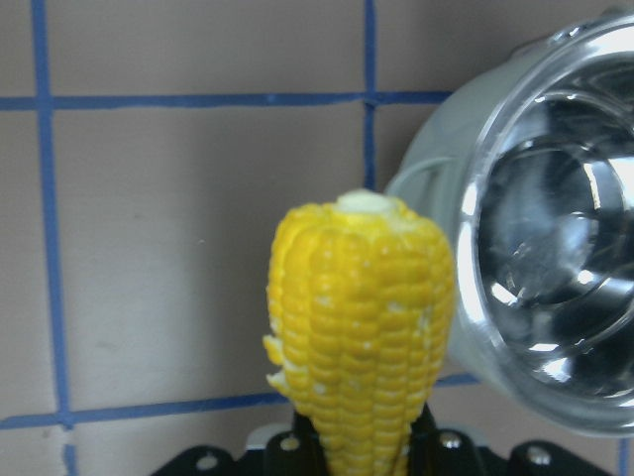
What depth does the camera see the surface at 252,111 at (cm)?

35.6

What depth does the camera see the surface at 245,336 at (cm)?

37.0

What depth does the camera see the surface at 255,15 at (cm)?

35.0

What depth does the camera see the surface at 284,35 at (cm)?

35.5

